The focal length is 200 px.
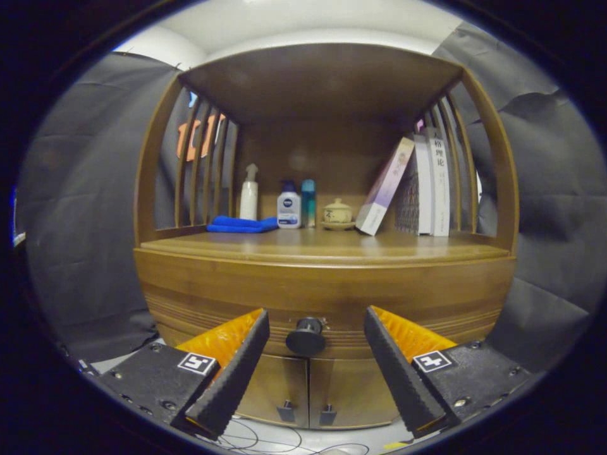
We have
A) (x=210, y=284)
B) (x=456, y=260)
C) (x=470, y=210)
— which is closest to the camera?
(x=456, y=260)

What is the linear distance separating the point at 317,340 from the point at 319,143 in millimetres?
526

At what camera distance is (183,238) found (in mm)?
316

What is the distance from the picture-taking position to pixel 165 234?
0.302 metres

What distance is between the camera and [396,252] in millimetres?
212

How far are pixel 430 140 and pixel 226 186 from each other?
523 millimetres

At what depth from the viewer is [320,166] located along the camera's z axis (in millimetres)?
523

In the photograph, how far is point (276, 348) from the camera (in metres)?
0.199

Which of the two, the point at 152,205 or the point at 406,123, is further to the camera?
the point at 406,123

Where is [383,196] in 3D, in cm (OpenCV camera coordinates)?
(14.6, -6.6, 35.1)

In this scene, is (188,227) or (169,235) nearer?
(169,235)

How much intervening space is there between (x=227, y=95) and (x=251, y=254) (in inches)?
17.01

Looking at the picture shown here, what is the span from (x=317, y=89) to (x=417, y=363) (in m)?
0.511

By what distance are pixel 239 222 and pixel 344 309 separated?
0.313 meters

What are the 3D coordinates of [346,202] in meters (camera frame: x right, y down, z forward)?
(0.110, -0.075, 0.519)

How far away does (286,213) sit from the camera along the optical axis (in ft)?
1.650

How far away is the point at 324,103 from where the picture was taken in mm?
411

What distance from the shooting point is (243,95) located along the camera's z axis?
362 millimetres

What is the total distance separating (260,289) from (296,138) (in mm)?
487

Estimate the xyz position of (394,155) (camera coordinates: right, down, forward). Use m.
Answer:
(0.177, -0.164, 0.349)

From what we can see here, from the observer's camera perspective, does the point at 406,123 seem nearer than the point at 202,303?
No

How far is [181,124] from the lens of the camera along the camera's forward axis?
869 mm

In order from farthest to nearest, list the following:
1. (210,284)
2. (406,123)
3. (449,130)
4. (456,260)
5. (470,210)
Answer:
(406,123)
(449,130)
(470,210)
(210,284)
(456,260)
